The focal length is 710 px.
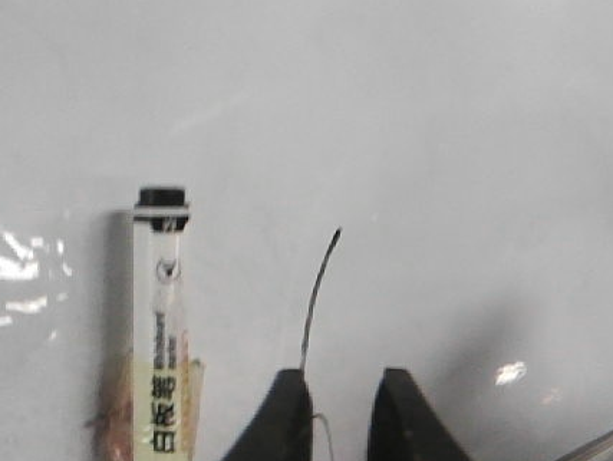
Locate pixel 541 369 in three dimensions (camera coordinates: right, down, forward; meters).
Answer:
(0.117, 0.069, 0.348)

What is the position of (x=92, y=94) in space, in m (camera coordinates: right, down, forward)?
(-0.055, -0.035, 0.186)

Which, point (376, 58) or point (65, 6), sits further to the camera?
point (376, 58)

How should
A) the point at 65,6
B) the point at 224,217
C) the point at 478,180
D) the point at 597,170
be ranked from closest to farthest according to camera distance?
the point at 65,6 → the point at 224,217 → the point at 478,180 → the point at 597,170

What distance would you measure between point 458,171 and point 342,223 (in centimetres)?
6.9

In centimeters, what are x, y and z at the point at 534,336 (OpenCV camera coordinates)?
(11.1, 5.2, 34.1)

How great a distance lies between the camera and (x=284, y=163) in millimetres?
228

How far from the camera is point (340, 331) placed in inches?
9.95

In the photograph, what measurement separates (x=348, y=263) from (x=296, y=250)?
0.082 feet

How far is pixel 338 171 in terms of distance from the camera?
0.802 ft

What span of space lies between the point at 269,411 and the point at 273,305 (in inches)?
5.30

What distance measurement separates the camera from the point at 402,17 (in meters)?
0.260

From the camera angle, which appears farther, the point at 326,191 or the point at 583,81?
the point at 583,81

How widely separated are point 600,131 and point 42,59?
0.972 ft

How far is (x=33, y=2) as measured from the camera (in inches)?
6.87

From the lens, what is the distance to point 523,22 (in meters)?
0.314

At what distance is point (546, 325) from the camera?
0.348 metres

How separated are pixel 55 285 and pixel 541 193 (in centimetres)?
23.6

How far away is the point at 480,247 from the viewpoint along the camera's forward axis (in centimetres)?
30.5

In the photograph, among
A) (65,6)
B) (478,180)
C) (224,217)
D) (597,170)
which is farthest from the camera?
(597,170)

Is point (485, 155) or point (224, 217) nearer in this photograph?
point (224, 217)

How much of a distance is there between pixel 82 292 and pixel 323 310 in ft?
0.284

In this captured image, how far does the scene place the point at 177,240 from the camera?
20.3 centimetres
